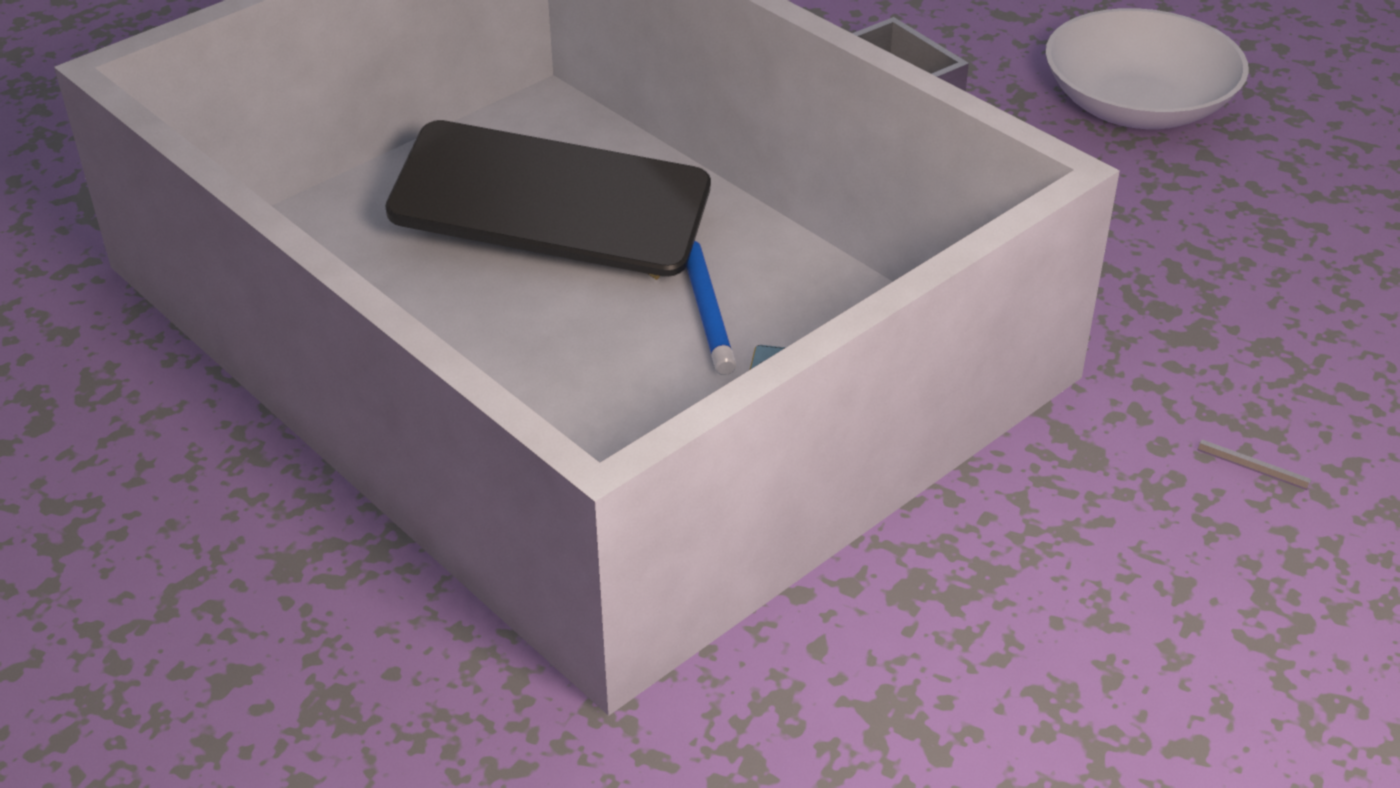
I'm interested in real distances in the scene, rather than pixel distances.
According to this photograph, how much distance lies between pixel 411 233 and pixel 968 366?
1.077 ft

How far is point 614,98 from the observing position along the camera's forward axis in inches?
40.12

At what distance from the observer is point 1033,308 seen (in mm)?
781

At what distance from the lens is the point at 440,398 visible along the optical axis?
2.234 feet

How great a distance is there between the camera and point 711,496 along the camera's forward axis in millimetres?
673

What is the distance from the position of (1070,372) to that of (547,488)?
0.306m

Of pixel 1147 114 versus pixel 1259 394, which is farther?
pixel 1147 114

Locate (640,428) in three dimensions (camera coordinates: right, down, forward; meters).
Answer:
(-0.028, 0.016, 0.822)

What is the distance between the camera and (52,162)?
995 mm

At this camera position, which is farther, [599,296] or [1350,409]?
[599,296]

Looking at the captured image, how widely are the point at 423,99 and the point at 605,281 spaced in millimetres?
177

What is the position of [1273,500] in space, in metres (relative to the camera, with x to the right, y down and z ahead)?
(0.256, 0.048, 0.789)

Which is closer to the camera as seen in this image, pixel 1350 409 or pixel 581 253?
pixel 1350 409

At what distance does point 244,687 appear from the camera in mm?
712

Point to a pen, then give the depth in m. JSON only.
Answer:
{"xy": [710, 312], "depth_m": 0.870}

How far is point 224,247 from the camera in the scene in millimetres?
782

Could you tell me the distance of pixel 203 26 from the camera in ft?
2.861

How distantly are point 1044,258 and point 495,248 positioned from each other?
0.304 meters

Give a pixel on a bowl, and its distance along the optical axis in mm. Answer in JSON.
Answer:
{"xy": [1145, 67], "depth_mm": 1056}
